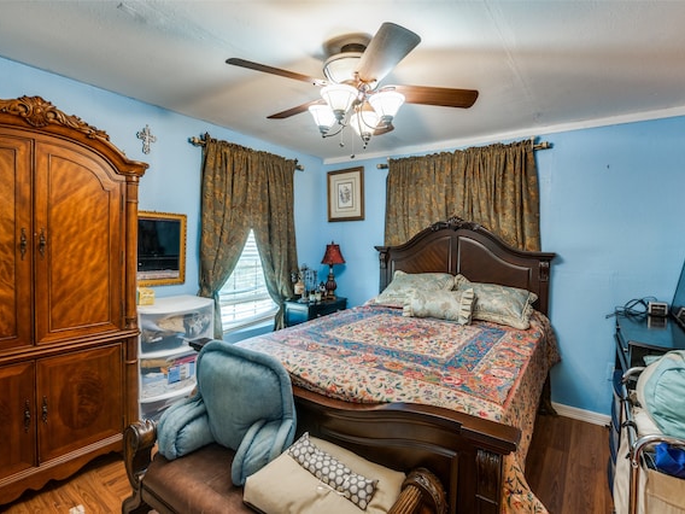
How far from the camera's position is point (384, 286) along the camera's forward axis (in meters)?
3.76

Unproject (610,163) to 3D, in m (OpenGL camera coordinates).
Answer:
(2.24, 0.78, -2.65)

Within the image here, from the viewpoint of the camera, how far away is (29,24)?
1.77 meters

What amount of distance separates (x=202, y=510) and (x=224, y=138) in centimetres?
297

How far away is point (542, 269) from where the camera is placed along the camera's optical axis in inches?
114

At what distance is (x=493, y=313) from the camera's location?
267 cm

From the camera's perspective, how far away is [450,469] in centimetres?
121

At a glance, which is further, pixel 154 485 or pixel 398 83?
pixel 398 83

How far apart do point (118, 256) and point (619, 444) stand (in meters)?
3.13

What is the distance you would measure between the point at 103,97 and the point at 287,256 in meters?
2.12

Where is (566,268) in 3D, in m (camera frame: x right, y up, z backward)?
(1.99, -0.10, -2.85)

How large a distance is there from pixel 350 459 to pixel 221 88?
8.03 ft

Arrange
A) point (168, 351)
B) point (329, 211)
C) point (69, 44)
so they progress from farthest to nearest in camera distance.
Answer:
1. point (329, 211)
2. point (168, 351)
3. point (69, 44)

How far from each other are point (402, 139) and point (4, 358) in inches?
131

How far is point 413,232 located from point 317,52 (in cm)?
216

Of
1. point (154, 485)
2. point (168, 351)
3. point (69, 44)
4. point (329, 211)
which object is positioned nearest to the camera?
point (154, 485)

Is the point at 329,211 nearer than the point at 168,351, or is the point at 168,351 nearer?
the point at 168,351

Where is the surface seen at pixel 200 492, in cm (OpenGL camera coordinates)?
(-57, -95, -137)

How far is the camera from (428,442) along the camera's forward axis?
1.26 meters

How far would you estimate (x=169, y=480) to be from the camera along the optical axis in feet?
4.78

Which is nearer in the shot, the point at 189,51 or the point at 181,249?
the point at 189,51

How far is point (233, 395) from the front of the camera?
155 centimetres

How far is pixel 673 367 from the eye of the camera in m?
1.08
